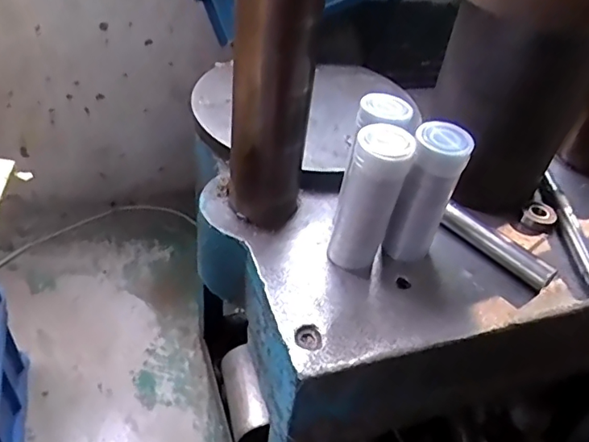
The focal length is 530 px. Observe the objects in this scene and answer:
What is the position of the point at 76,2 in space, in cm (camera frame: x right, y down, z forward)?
(-36.2, -36.3, 87.0)

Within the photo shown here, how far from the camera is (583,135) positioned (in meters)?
0.554

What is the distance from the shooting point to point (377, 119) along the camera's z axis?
1.318ft

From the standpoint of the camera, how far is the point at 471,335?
1.349 feet

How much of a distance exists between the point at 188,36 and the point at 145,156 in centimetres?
27.8

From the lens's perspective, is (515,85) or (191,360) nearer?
(515,85)

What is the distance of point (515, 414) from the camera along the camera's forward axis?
2.449 feet

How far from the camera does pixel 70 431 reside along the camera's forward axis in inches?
30.37

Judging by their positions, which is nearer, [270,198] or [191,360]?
[270,198]

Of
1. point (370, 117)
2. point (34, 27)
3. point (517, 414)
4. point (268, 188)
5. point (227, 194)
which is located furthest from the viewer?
point (34, 27)

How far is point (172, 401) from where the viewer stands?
2.690 feet

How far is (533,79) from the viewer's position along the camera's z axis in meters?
0.499

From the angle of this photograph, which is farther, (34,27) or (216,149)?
(34,27)

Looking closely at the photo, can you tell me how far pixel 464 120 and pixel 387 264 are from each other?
0.508 feet

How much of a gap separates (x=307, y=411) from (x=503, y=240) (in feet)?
0.744

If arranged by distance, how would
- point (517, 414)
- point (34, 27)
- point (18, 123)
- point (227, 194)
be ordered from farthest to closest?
point (18, 123)
point (34, 27)
point (517, 414)
point (227, 194)

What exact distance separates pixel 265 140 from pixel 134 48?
638mm

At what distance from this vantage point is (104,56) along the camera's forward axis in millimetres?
942

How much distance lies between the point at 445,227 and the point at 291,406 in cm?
21.9

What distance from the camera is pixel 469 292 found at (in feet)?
1.465

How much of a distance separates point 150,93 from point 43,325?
468 millimetres

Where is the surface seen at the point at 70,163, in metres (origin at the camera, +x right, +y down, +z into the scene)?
(-0.449, -0.115, 1.052)

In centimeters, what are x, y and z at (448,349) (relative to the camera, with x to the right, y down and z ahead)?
(11.9, 9.9, 40.7)
